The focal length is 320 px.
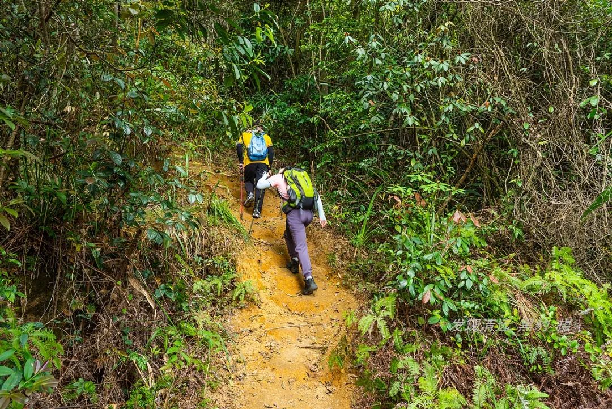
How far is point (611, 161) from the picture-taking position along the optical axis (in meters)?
4.99

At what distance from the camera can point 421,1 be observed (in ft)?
19.7

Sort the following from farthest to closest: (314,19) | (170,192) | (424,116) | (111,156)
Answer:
(314,19) > (424,116) > (170,192) > (111,156)

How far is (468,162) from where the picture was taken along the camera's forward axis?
6.54 metres

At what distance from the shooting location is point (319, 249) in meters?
6.71

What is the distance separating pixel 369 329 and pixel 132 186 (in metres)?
3.27

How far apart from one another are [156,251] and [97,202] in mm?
1210

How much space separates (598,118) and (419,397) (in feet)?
16.3

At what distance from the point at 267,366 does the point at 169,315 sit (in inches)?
54.6

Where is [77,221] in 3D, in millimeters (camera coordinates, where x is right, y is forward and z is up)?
(-2451, 3492, -183)

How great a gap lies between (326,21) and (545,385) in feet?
25.7

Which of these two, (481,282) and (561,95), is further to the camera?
(561,95)

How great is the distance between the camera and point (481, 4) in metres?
6.00

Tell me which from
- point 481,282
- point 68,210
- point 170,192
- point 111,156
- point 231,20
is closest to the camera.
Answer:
point 231,20

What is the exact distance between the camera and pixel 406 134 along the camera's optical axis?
23.2 ft

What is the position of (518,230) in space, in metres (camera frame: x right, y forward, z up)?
(3.40, 5.20, -0.42)

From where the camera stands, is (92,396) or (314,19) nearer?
(92,396)

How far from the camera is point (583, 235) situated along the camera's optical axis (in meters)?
4.93

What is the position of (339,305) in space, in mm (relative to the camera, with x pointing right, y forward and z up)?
(550, 5297, -1644)

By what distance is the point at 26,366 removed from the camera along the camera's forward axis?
77.1 inches

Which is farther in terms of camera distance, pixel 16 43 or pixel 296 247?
pixel 296 247

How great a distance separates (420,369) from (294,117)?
7.77m

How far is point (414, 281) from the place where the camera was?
13.6 feet
